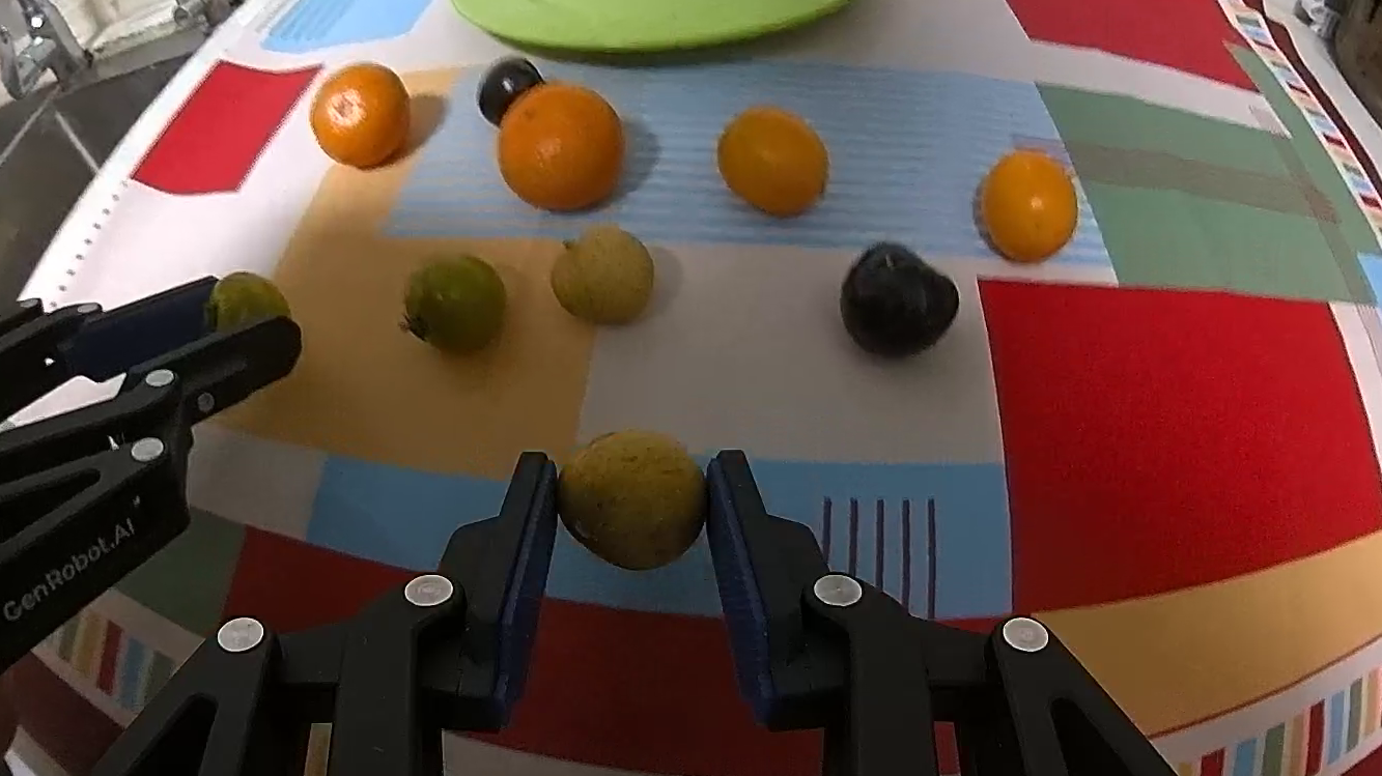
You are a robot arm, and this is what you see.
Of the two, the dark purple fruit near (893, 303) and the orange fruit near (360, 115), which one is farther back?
orange fruit
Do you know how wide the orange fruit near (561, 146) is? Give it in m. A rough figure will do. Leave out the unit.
0.04
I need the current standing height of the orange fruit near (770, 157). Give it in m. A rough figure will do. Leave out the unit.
0.03
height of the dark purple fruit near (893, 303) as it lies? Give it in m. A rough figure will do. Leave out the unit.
0.02
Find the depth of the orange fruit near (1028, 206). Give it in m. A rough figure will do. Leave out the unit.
0.16
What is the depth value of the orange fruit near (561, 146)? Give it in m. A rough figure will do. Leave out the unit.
0.18
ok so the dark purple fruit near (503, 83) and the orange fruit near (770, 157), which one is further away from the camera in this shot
dark purple fruit
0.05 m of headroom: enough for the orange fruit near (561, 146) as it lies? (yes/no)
yes
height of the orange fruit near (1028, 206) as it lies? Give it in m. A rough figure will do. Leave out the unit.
0.03
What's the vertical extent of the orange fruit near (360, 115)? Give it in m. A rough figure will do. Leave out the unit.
0.03
